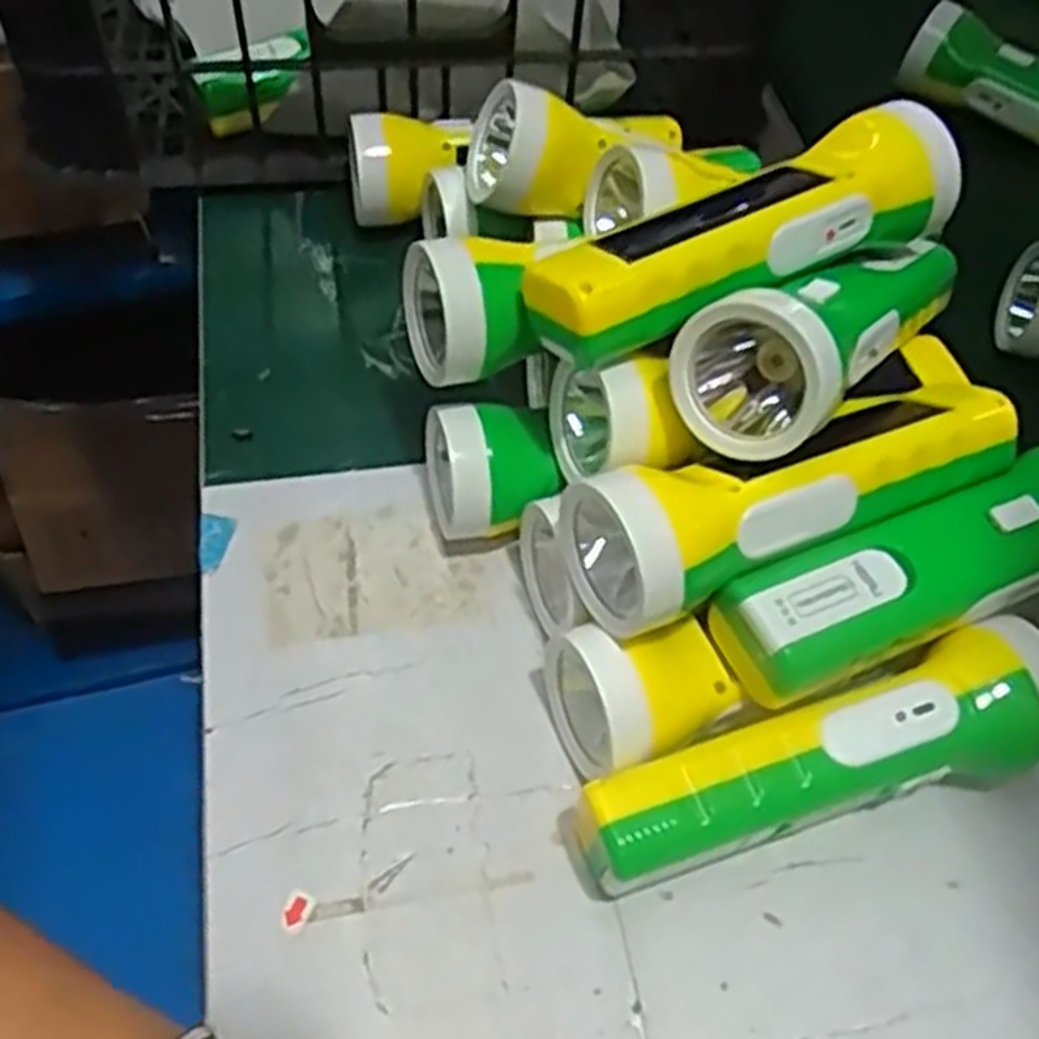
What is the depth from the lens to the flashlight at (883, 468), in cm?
36.1
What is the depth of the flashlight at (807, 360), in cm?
38.4
